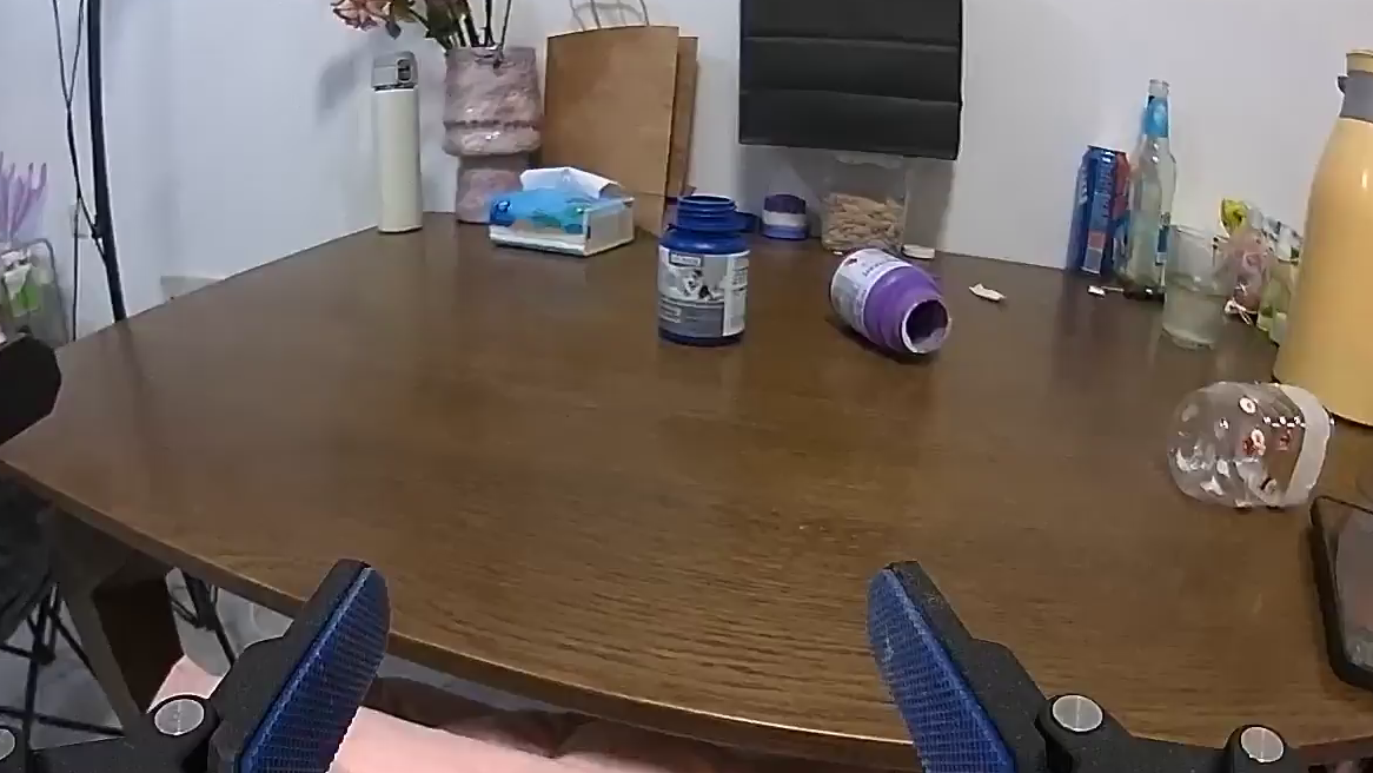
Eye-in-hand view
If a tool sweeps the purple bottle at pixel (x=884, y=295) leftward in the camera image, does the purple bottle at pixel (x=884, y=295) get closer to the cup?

no

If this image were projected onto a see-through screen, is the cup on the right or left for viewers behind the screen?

left

